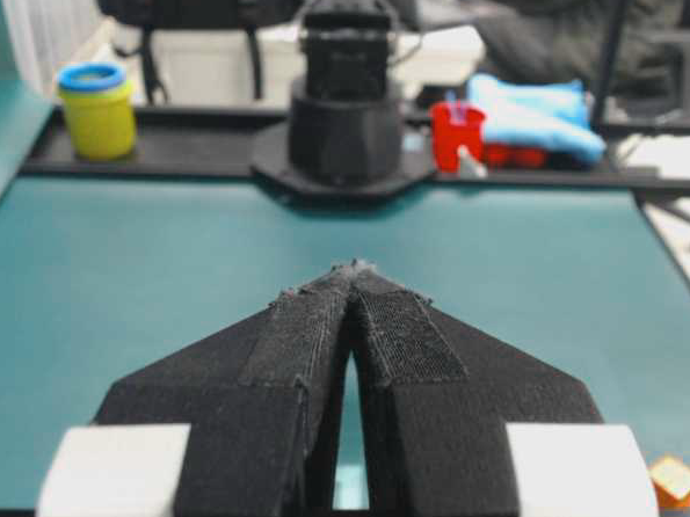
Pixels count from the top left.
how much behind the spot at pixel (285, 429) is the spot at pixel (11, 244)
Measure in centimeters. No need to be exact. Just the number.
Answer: 59
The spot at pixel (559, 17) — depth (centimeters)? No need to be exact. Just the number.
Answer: 143
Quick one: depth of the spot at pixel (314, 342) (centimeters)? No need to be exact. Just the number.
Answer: 8
